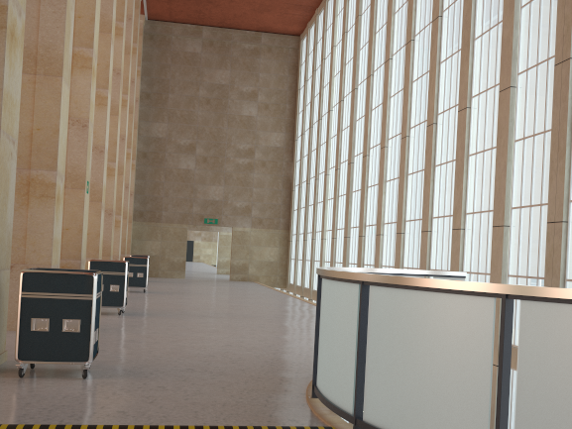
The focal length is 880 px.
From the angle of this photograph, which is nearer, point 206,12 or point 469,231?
point 469,231

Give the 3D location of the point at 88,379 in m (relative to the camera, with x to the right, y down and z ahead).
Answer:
(-2.80, 2.37, 12.80)

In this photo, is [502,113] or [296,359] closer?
[296,359]

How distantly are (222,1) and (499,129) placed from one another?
1407 inches

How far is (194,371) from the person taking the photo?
14168mm

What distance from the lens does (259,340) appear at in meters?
19.7

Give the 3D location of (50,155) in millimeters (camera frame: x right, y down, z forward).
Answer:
(-5105, -1284, 19780)

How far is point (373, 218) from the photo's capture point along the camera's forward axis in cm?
3657

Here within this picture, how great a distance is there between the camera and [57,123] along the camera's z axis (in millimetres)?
19824

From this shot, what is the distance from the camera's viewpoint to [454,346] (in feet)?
25.5

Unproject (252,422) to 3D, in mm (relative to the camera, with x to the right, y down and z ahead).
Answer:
(-381, 2369, 9997)

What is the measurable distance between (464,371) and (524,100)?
14.7 metres

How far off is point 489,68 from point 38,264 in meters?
12.7

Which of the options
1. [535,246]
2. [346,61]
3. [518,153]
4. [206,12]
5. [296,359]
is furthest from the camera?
[206,12]

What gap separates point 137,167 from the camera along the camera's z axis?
6036cm

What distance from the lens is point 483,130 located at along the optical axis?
23.9 metres

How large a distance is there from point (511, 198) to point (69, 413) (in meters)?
14.2

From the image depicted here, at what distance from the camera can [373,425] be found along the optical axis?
8.94 metres

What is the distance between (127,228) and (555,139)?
37748 mm

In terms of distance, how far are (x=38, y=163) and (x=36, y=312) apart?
762 centimetres

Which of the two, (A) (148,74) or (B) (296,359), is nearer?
(B) (296,359)

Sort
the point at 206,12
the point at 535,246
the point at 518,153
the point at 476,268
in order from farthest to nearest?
the point at 206,12 > the point at 476,268 > the point at 518,153 > the point at 535,246

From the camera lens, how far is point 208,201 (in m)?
60.9
